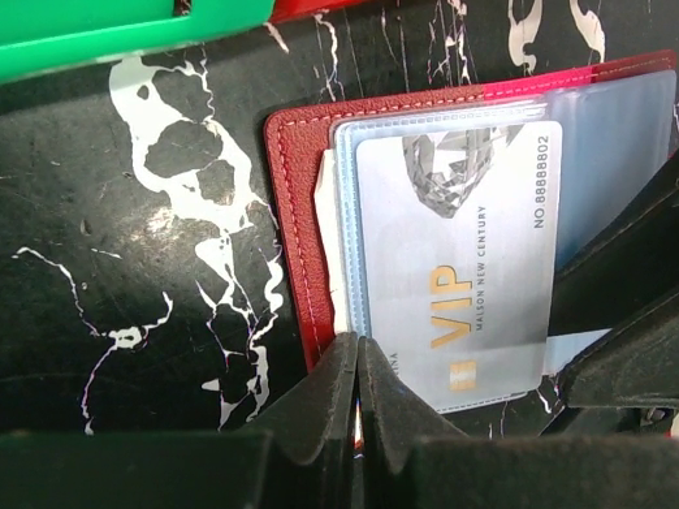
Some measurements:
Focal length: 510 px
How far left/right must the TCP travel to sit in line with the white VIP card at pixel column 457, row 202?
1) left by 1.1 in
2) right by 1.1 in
2) right by 1.1 in
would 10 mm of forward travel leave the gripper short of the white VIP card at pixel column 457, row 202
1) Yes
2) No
1) Yes
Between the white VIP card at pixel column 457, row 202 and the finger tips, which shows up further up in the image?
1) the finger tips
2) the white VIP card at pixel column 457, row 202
2) the white VIP card at pixel column 457, row 202
